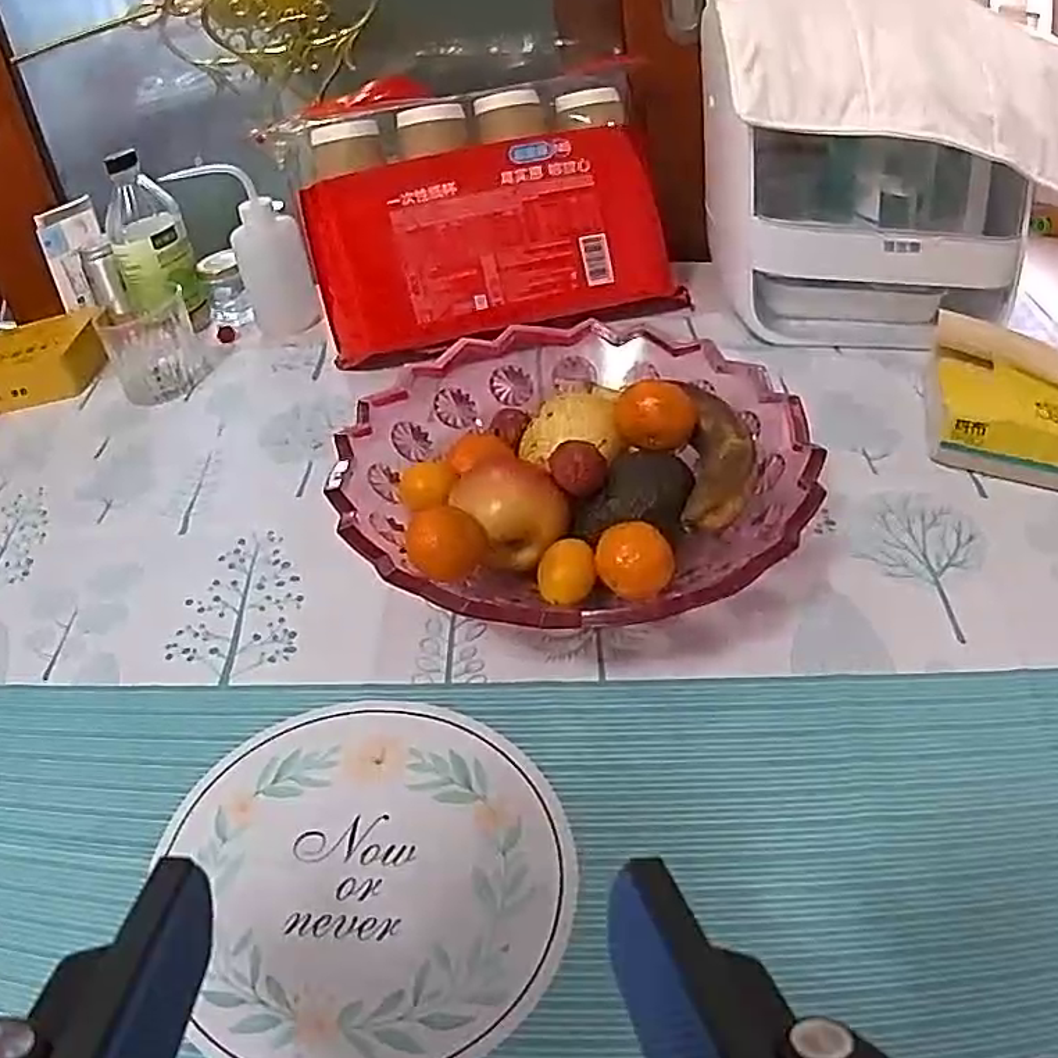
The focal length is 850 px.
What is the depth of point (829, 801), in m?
0.360
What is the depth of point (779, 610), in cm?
44.0
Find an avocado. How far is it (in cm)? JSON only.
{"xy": [649, 489], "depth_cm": 43.9}
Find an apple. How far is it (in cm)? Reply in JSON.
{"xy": [510, 494], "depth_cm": 44.1}
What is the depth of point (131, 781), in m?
0.442
